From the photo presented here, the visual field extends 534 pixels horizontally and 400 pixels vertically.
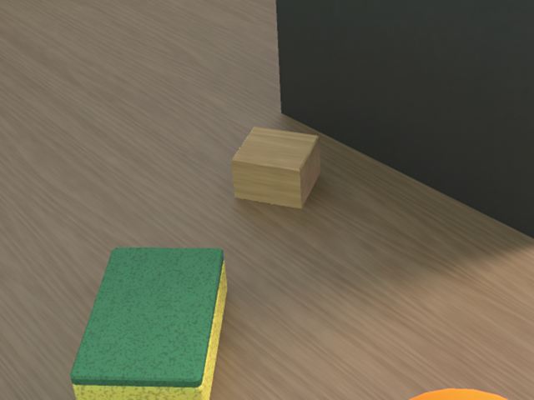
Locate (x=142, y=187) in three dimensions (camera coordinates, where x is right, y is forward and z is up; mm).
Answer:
(-79, 542, 8)

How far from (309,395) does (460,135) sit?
18.1 centimetres

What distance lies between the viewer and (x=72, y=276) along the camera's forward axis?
0.475 metres

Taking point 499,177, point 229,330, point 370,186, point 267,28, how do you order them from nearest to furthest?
point 229,330 < point 499,177 < point 370,186 < point 267,28

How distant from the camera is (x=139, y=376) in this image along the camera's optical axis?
37.5cm

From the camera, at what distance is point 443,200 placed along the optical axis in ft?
1.687

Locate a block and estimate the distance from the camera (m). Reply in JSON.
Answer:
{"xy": [276, 167], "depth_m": 0.501}

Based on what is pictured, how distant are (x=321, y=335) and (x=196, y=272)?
0.071 meters

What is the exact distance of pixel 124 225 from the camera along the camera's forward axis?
20.09 inches

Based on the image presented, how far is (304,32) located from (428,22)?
0.104 metres

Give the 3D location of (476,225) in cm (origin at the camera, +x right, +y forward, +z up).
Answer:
(12.1, 49.3, -1.5)

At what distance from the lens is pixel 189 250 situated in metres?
0.443

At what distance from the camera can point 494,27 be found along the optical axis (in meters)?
0.437

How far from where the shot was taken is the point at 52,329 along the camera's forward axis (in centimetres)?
44.2

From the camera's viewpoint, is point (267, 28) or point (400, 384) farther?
point (267, 28)

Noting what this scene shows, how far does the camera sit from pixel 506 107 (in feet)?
1.490

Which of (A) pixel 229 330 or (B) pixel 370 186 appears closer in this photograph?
(A) pixel 229 330

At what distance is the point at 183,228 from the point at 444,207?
0.156m
